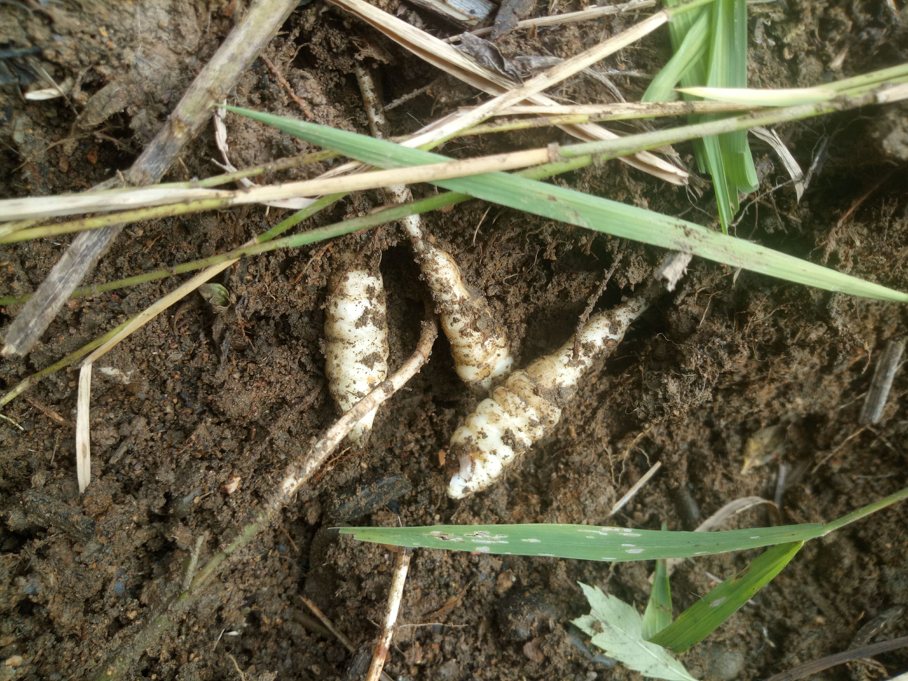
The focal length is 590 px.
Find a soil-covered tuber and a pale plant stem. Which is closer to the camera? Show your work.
Soil-covered tuber: pixel (533, 400), depth ~ 20.2 cm
Pale plant stem: pixel (83, 429), depth ~ 18.2 cm
Compare the depths: 18.2 < 20.2
Closer: pale plant stem
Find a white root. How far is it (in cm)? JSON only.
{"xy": [447, 282], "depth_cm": 19.1}
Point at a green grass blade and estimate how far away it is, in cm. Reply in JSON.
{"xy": [579, 538], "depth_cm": 17.2}
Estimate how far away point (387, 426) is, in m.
0.217
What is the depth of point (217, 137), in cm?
15.4
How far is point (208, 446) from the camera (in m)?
0.193
